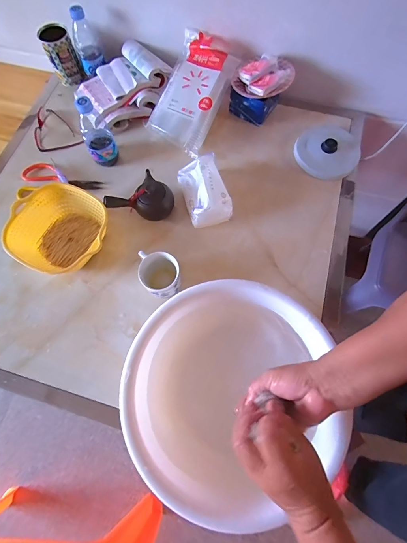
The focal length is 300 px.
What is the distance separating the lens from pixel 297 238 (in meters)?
0.645

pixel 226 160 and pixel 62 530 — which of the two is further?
pixel 62 530

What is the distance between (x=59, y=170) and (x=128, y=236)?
0.239m

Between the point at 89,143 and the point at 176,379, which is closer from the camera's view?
the point at 176,379

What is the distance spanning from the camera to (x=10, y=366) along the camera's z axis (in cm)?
56.6

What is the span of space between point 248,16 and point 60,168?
55.1 centimetres

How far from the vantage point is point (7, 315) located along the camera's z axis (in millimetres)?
600

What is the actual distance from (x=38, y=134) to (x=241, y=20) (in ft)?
1.805

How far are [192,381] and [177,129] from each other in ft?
1.810

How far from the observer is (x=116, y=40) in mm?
754

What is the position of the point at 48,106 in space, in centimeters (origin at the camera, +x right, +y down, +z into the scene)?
(-40.4, -43.0, 76.0)

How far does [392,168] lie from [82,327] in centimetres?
100.4

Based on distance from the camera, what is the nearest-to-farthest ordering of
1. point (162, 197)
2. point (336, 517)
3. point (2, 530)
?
point (336, 517)
point (162, 197)
point (2, 530)

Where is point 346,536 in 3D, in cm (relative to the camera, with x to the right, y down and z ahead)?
(13.8, 25.5, 29.1)

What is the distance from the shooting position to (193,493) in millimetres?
423

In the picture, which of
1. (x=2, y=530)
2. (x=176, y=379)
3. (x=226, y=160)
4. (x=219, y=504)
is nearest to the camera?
(x=219, y=504)

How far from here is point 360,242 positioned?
4.166 ft

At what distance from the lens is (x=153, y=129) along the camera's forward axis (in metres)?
0.688

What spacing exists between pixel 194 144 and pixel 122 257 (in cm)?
31.3

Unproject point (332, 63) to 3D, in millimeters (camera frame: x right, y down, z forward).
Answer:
(310, -500, 695)

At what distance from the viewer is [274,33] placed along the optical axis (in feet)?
2.193

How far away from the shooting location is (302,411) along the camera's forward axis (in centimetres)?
35.2

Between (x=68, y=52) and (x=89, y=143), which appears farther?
(x=68, y=52)
